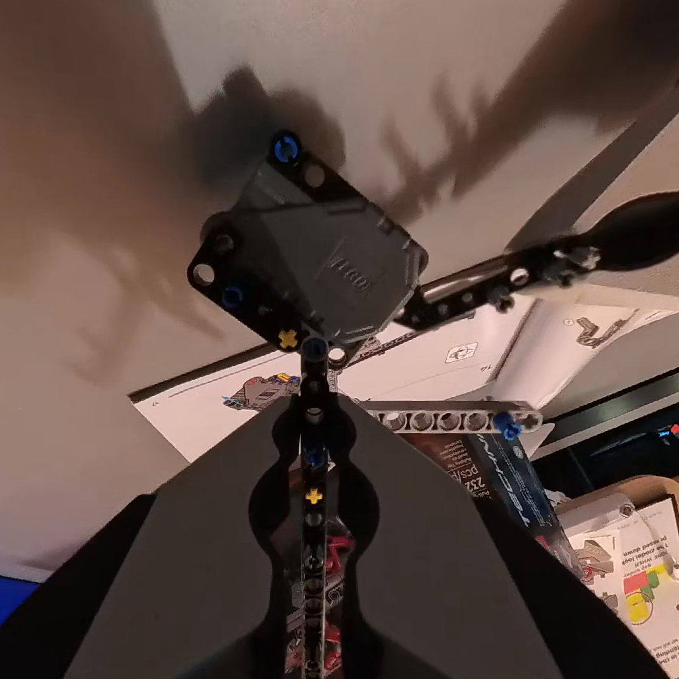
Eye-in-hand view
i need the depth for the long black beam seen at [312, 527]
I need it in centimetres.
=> 13.3
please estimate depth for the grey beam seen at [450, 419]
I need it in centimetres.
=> 15.3
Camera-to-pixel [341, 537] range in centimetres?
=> 31.7
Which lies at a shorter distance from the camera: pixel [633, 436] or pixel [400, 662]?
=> pixel [400, 662]
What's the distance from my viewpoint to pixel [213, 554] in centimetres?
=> 7.5
